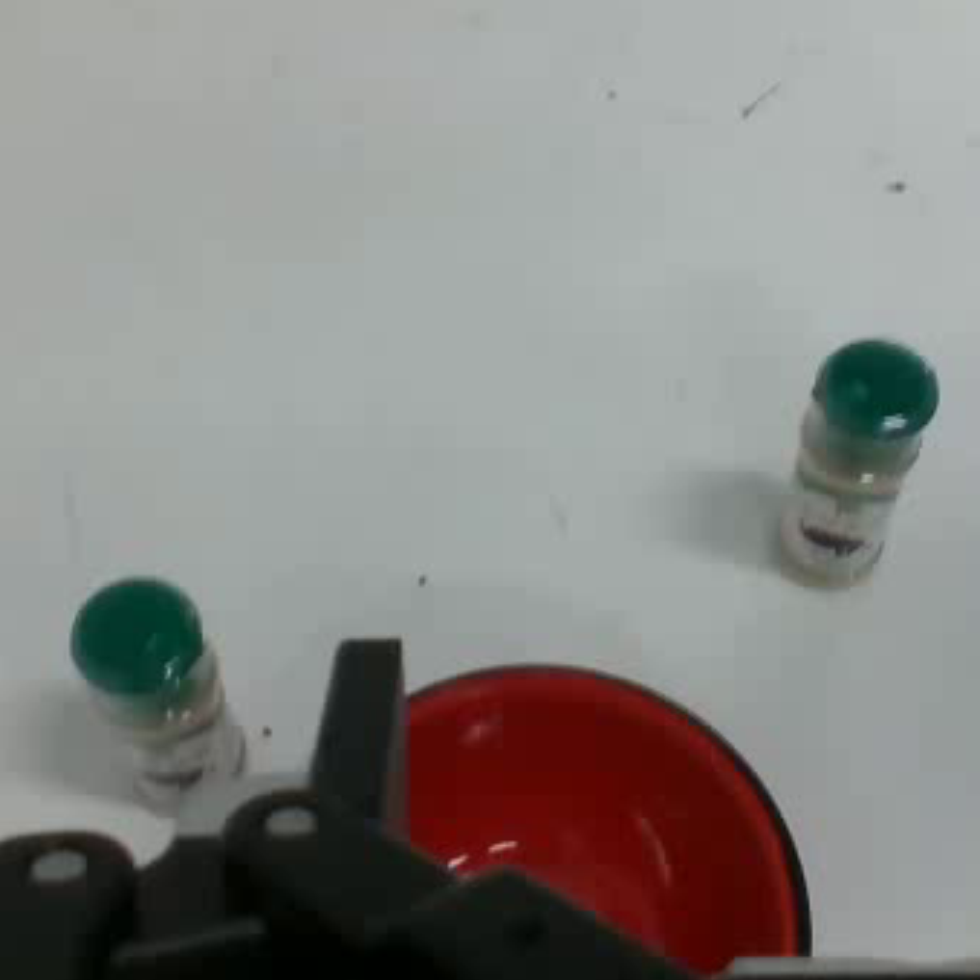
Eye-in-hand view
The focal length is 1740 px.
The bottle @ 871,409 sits 52.7 centimetres from the camera.
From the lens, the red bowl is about 54.7 centimetres away.
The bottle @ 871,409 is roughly 3.4 centimetres across.
